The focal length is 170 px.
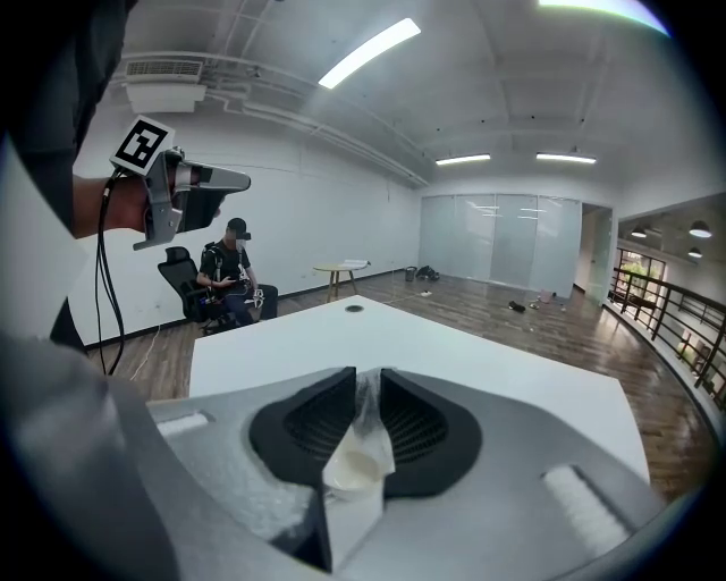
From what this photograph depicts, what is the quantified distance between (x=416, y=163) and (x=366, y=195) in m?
1.984

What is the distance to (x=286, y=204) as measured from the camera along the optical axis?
7.329 feet

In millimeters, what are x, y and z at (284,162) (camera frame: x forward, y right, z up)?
(2010, -1228, 1833)

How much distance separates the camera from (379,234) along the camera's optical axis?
12.497 feet

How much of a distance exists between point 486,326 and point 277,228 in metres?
3.025

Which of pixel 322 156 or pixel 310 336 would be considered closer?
pixel 310 336

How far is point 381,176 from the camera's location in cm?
345.8

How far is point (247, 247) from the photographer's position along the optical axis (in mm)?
2000

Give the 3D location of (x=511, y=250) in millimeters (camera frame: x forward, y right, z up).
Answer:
(3268, 3250, 914)

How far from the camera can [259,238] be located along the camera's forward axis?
6.835ft

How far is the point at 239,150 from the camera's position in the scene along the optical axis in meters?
1.537

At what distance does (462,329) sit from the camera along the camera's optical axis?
174.6 centimetres

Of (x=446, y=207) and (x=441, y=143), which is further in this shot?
(x=446, y=207)

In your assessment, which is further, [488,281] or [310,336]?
[488,281]

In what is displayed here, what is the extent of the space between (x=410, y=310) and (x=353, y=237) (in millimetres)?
1877

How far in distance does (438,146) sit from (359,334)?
4.873 meters

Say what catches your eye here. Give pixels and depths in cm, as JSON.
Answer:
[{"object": "person", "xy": [233, 278], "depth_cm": 134.5}]

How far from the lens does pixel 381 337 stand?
0.389 meters
